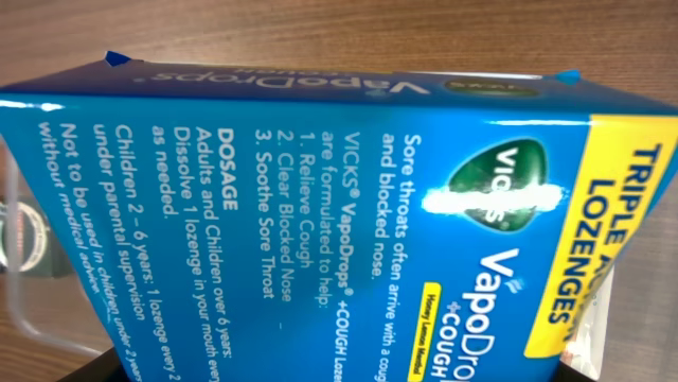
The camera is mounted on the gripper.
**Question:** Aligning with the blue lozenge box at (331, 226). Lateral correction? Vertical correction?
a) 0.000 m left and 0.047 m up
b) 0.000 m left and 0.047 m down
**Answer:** a

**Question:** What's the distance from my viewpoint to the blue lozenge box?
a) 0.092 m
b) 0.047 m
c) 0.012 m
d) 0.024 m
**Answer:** b

